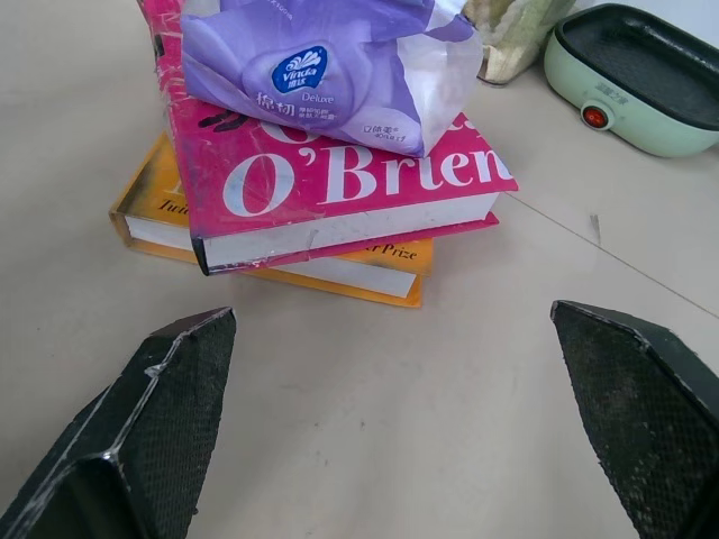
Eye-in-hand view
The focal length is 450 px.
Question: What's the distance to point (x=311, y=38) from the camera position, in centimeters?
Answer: 18.0

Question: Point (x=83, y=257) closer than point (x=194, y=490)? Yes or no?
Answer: no

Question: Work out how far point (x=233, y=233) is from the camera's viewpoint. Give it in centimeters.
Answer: 17.5

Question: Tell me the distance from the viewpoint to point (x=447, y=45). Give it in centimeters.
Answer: 18.5

